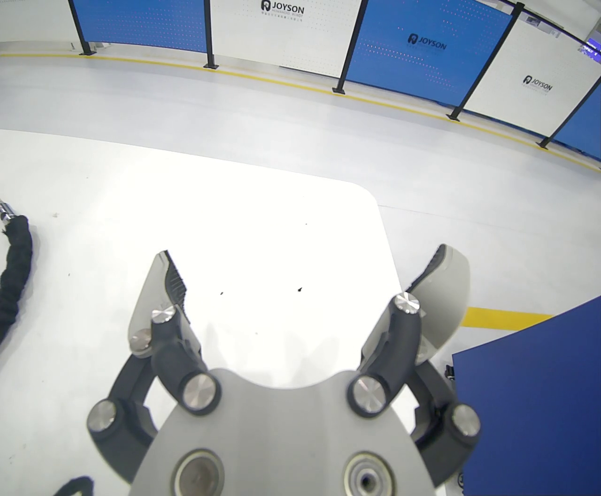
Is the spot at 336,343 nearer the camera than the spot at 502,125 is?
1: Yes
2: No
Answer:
1: Yes
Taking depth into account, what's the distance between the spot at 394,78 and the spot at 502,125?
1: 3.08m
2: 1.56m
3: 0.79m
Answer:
2: 1.56m
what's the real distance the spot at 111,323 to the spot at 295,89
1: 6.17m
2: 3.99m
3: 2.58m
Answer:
3: 2.58m
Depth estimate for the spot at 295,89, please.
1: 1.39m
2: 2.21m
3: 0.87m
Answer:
2: 2.21m
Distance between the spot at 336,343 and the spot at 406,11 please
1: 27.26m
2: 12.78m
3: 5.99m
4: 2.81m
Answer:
4: 2.81m
